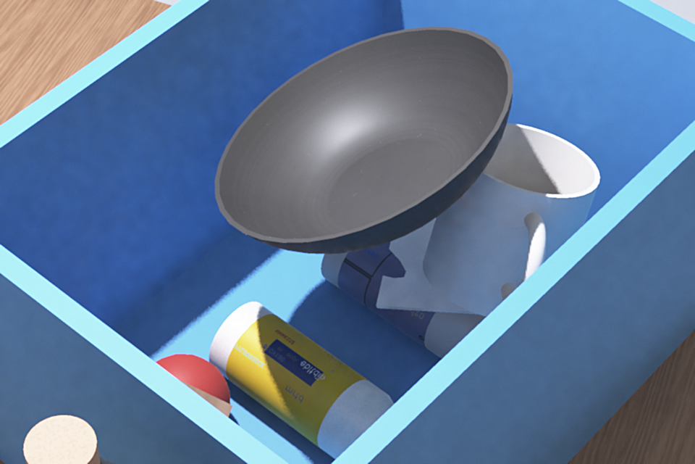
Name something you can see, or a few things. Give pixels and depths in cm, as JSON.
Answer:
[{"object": "mug", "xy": [510, 219], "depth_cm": 99.6}, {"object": "bottle", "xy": [296, 378], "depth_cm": 105.9}]

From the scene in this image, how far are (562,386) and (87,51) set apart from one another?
51.8cm

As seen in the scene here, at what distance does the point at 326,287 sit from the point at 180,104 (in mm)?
178

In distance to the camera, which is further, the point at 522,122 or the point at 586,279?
the point at 522,122

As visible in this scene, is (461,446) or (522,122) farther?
(522,122)

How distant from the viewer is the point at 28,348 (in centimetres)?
93.0

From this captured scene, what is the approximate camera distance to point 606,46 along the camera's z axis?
106.8 cm

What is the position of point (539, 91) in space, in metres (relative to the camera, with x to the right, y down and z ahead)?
(0.127, -0.092, 1.137)

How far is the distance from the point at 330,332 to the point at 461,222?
0.167m

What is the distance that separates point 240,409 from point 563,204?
25.6cm

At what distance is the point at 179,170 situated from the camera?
3.632ft

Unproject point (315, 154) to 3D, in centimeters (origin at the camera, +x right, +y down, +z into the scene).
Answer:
(-2.0, -4.7, 105.4)

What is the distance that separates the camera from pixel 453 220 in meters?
1.021

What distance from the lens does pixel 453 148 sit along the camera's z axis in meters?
1.013

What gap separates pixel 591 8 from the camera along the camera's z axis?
1.057 metres

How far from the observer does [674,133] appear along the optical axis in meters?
1.071

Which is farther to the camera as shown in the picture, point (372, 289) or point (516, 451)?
point (372, 289)

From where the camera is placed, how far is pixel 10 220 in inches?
39.15
